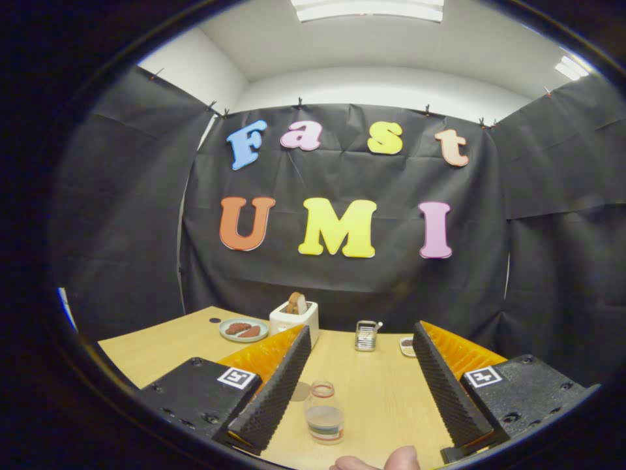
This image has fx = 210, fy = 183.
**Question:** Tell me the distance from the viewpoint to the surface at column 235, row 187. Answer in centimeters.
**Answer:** Estimated at 118.8 centimeters.

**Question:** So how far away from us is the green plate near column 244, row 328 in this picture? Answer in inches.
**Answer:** The camera is 29.6 inches from the green plate near column 244, row 328.

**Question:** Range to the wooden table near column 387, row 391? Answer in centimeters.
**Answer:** The wooden table near column 387, row 391 sits about 35.2 centimeters away.

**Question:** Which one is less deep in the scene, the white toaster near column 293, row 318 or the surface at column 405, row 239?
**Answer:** The white toaster near column 293, row 318 is closest.

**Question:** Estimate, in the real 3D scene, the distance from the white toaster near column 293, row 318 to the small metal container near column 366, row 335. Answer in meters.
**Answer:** Approximately 0.256 meters.

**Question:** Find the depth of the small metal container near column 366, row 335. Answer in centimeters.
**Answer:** Maybe 62.2 centimeters.

